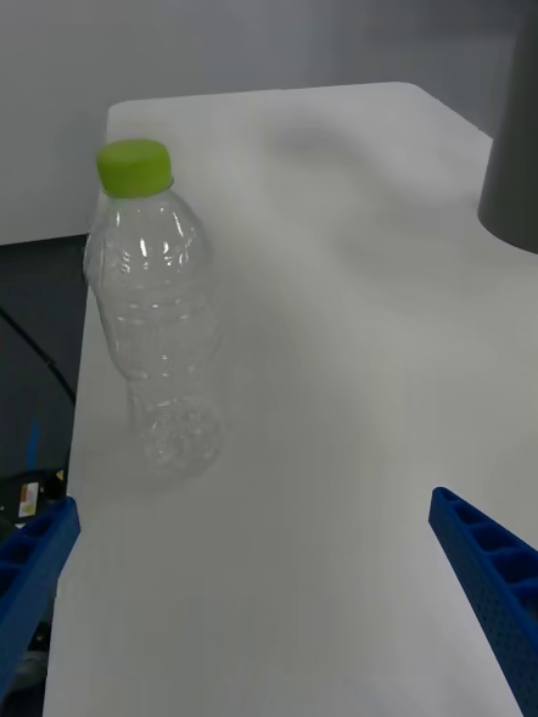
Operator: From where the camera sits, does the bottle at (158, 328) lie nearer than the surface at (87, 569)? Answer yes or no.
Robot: Yes.
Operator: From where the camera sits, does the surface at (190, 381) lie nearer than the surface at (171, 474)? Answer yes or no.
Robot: Yes.
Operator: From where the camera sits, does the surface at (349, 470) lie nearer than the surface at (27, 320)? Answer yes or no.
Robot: Yes.
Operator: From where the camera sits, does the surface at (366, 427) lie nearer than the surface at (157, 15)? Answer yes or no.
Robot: Yes.
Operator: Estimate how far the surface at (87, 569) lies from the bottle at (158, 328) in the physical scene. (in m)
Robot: 0.151 metres.
